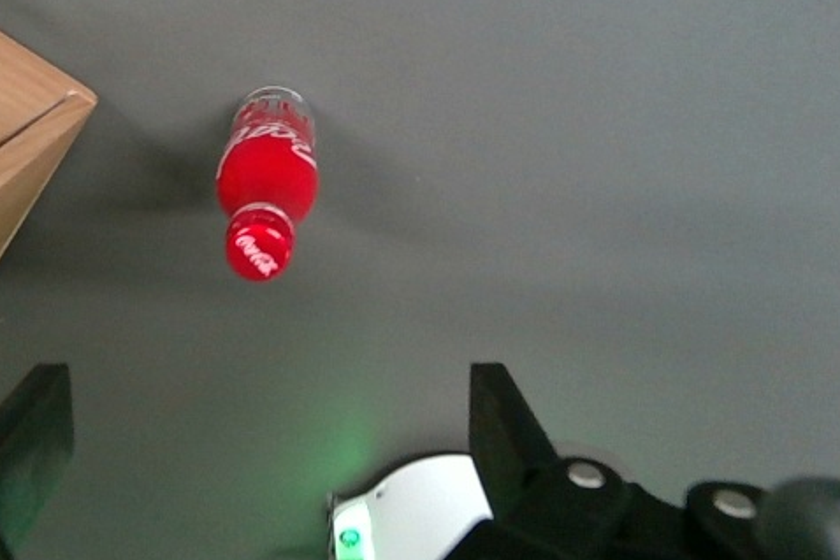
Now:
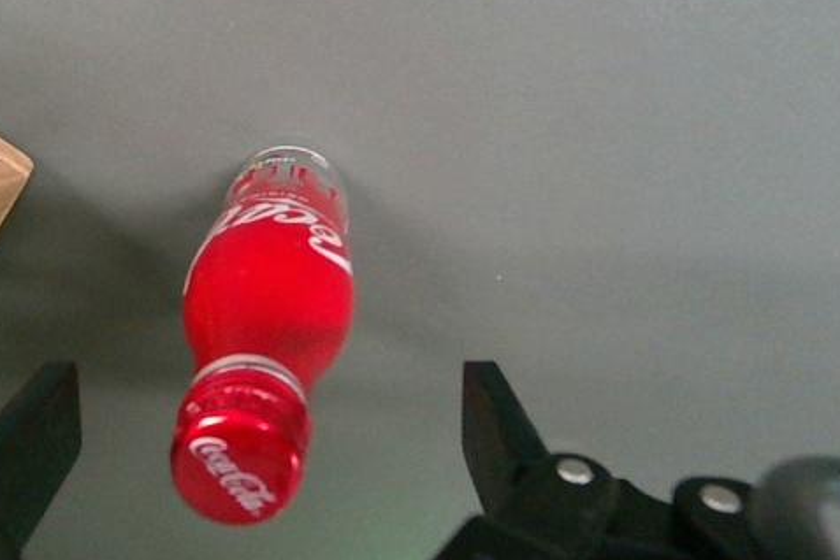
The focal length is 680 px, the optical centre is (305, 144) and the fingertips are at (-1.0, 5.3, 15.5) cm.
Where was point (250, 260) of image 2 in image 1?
[257, 157]
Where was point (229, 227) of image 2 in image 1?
[243, 139]
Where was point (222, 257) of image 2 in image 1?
[240, 155]
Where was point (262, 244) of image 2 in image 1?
[264, 149]
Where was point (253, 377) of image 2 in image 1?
[266, 212]
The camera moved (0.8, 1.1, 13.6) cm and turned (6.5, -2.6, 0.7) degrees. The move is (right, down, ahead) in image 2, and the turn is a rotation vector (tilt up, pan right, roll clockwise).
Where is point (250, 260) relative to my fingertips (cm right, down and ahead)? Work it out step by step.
In image 1: (257, 157)
Lens distortion: small
Corrected for the turn = (257, 157) rotated by (-6.5, 2.6, -0.7) degrees = (288, 235)
Disparity in x = 288 - 250 = 38 px
Pixels from centre = 288 - 305 = -17 px
Depth = (focal length * move right - pixels from centre * move ahead) / disparity = (680 * 0.8 - (-17) * 13.6) / 38 = (544 - (-231.2)) / 38 = 775.2 / 38 = 20.4 cm
Right of the camera = (x - centre x) * depth / focal length = (250 - 305) * 20.4 / 680 = -1.6 cm
Down from the camera = (y - centre y) * depth / focal length = (260 - 144) * 20.4 / 680 = 3.5 cm
From the fingertips = (right, down, depth) - fingertips = (-1.6, 3.5, 20.4) - (-1.0, 5.3, 15.5) = (-0.6, -1.8, 4.9) cm
Is that point where the fingertips would close? no
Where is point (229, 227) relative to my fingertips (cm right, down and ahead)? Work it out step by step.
In image 1: (243, 139)
Lens distortion: small
Corrected for the turn = (243, 139) rotated by (-6.5, 2.6, -0.7) degrees = (274, 217)
Disparity in x = 274 - 229 = 45 px
Pixels from centre = 274 - 305 = -31 px
Depth = (focal length * move right - pixels from centre * move ahead) / disparity = (680 * 0.8 - (-31) * 13.6) / 45 = (544 - (-421.6)) / 45 = 965.6 / 45 = 21.5 cm
Right of the camera = (x - centre x) * depth / focal length = (229 - 305) * 21.5 / 680 = -2.4 cm
Down from the camera = (y - centre y) * depth / focal length = (227 - 144) * 21.5 / 680 = 2.6 cm
From the fingertips = (right, down, depth) - fingertips = (-2.4, 2.6, 21.5) - (-1.0, 5.3, 15.5) = (-1.4, -2.7, 6.0) cm
Is that point where the fingertips would close? no
